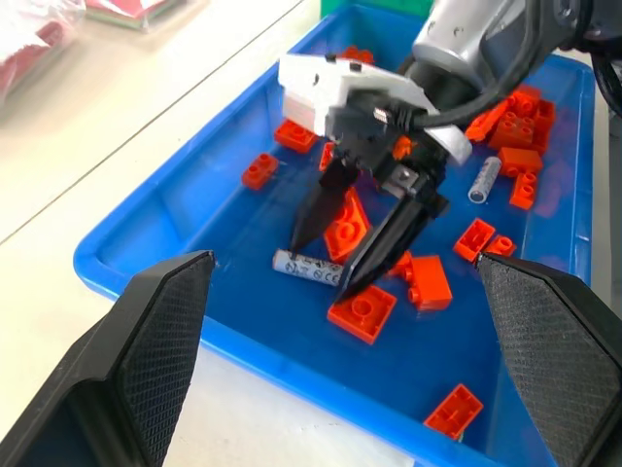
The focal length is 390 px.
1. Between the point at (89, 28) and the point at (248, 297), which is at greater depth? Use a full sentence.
Between the point at (248, 297) and the point at (89, 28), the one that lies farther from the camera is the point at (89, 28).
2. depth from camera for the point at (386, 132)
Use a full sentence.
The distance between the camera and the point at (386, 132) comes out to 190 mm.
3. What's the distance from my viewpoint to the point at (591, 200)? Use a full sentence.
The point at (591, 200) has a depth from the camera of 207 mm.
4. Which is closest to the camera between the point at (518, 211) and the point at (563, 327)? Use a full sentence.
Between the point at (518, 211) and the point at (563, 327), the lens is nearest to the point at (563, 327).
